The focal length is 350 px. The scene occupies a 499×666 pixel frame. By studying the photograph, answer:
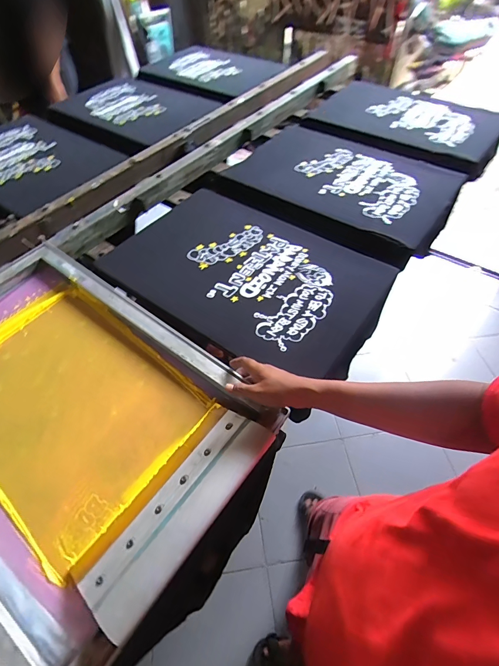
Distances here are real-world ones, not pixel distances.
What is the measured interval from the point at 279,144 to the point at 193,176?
1.017 ft

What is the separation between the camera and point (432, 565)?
10.48 inches

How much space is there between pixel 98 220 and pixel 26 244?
0.172 m

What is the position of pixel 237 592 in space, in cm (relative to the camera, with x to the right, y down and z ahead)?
(-4.1, 89.3, 119.6)

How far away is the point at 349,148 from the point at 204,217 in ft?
1.709

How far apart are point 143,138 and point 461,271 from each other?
1754mm

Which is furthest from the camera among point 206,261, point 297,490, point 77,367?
point 297,490

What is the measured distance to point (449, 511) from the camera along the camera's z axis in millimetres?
279

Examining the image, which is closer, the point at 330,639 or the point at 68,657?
the point at 330,639

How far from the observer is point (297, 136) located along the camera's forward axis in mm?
1128

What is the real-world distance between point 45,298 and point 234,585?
1.128 metres

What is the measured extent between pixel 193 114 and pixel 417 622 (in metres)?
1.530

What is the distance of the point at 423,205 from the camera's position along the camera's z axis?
919 mm

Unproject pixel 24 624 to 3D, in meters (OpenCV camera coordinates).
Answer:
(-0.282, 0.366, 0.436)

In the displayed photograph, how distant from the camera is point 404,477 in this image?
3.975 ft

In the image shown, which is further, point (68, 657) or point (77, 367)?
point (77, 367)

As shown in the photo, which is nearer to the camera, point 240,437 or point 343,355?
point 240,437

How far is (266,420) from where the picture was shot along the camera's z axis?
0.574 m

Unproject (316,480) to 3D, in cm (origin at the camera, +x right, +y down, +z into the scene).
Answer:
(25.6, 56.5, 133.5)

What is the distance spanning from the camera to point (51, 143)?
3.902 ft

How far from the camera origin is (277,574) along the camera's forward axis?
1208 millimetres

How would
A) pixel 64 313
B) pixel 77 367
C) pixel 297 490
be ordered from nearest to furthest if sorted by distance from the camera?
pixel 77 367 < pixel 64 313 < pixel 297 490

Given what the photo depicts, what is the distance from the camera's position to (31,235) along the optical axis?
837mm
